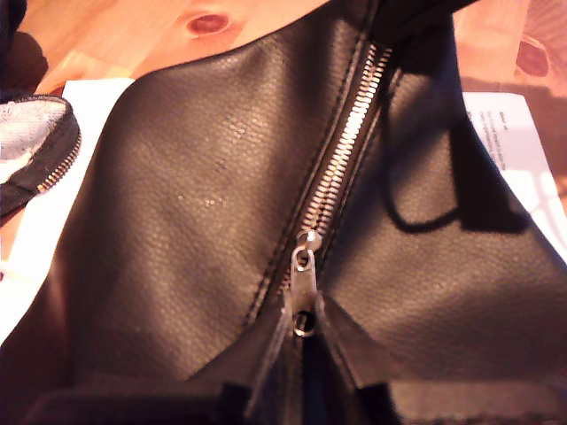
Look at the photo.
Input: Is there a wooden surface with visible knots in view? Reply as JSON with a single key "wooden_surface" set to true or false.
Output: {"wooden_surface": true}
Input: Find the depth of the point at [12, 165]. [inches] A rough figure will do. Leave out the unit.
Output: 9
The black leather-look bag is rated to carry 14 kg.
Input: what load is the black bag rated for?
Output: The black bag is rated for 14 kg.
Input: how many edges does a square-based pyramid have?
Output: Eight edges
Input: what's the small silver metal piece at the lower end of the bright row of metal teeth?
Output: It's a zipper slider with its pull tab.
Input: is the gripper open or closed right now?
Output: It's nearly closed, with only a narrow gap between the fingers.
